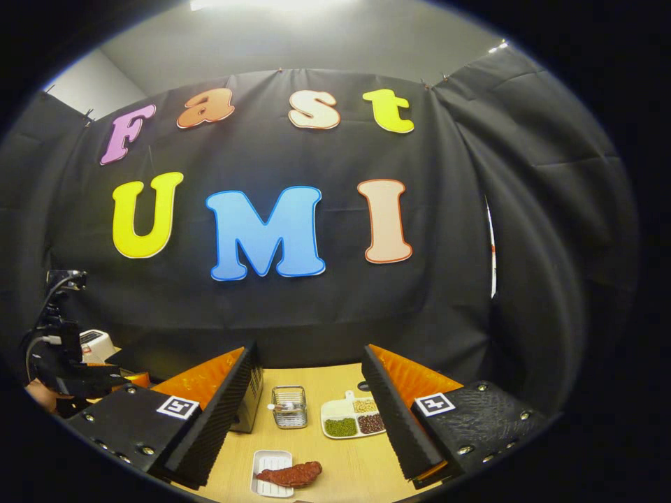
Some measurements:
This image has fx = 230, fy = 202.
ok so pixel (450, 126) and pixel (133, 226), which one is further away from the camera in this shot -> pixel (450, 126)
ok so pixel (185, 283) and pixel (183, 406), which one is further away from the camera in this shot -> pixel (185, 283)
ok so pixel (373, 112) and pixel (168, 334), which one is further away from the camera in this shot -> pixel (373, 112)
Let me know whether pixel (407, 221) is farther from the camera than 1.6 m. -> no
